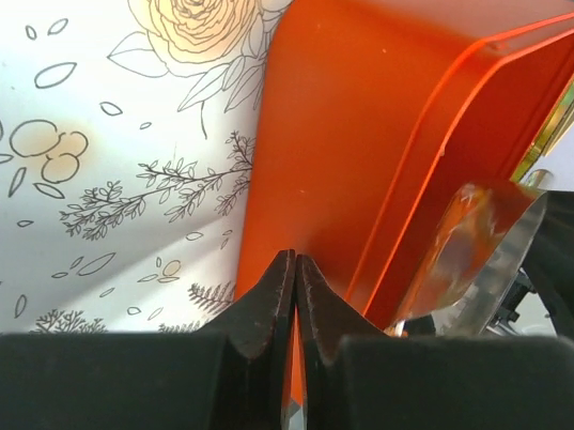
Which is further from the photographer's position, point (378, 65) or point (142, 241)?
point (142, 241)

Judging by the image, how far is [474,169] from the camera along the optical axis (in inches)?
10.77

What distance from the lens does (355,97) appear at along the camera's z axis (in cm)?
10.7

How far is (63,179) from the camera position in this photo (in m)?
0.10

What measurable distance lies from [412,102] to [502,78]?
7.17 inches

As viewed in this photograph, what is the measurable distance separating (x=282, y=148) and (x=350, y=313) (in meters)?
0.06

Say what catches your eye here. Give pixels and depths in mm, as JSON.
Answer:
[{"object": "orange tray", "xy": [393, 132], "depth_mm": 101}]

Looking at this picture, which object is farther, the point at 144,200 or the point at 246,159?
the point at 246,159

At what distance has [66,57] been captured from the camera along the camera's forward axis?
0.08 m

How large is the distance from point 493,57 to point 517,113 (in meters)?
0.18

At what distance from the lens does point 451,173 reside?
0.922 ft

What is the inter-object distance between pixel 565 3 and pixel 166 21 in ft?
0.55

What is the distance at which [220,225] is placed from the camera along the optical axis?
158mm

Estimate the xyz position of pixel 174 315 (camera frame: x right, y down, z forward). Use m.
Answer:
(-0.045, 0.040, 0.170)

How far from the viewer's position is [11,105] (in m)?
0.08

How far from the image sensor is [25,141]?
3.45 inches

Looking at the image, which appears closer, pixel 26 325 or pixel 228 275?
pixel 26 325

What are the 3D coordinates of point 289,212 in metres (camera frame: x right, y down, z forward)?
(0.001, -0.001, 0.145)
